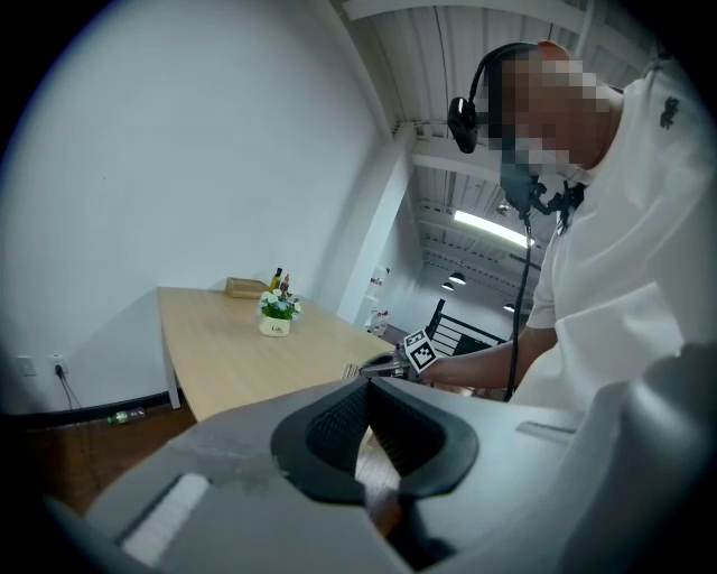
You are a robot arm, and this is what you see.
Query: How much distance lies between the point at x=364, y=256 and the box at pixel x=242, y=288, point to point in m?
Result: 1.13 m
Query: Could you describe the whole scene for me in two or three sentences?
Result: A light wooden table sits against a white wall, with a potted plant with pale flowers, a wooden tray and a couple of bottles on it. On the right, a person in a white T-shirt wears a black head-mounted device, and a patterned black-and-white marker is near their hand. Behind them the room has a white beamed ceiling with a bright strip light and hanging lamps.
Query: Which has the larger distance to the camera, the point at x=394, y=166 or the box at pixel x=242, y=288?
Result: the point at x=394, y=166
Query: Measure the point at x=277, y=324 to the point at x=455, y=292, straight line. Answer in m.
Result: 4.65 m
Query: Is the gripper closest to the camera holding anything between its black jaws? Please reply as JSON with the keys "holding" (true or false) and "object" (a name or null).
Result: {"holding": false, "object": null}
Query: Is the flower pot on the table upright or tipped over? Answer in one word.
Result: Upright
Query: Estimate the true distance between the point at x=255, y=237 and the point at x=415, y=322. Answer in m.
Result: 4.21 m
